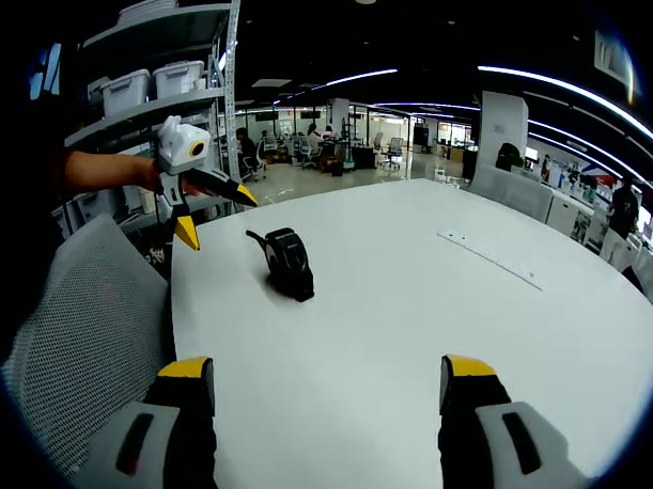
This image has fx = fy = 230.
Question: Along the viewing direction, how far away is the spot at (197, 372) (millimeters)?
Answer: 80 millimeters

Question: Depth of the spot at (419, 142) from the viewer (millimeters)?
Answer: 5413 millimeters

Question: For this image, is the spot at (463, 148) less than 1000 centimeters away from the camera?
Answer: Yes

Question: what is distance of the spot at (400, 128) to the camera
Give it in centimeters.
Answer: 543.7 centimeters

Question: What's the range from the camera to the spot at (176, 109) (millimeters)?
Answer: 856 millimeters

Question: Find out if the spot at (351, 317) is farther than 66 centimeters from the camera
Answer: No

